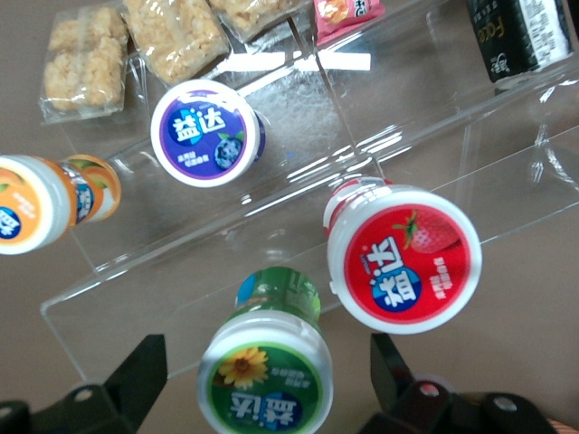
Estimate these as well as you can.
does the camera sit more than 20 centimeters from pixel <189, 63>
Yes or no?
Yes

